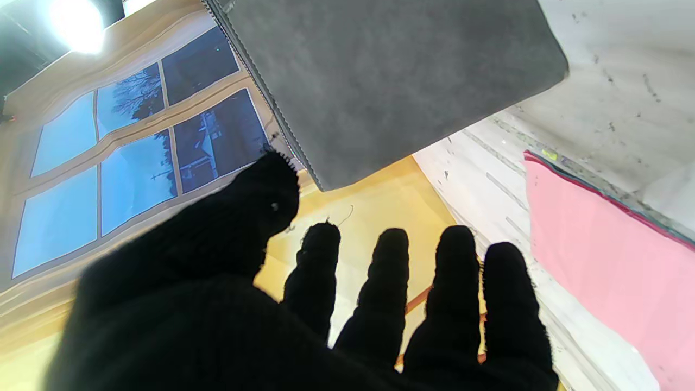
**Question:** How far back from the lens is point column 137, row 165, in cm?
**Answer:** The camera is 68.6 centimetres from point column 137, row 165.

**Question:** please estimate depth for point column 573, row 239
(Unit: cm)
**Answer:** 23.6 centimetres.

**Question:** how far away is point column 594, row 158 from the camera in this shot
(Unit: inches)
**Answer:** It's about 7.0 inches away.

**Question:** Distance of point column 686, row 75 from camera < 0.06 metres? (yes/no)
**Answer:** No

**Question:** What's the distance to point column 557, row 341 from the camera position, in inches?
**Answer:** Around 14.4 inches.

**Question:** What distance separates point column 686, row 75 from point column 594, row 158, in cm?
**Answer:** My estimate is 6.9 centimetres.

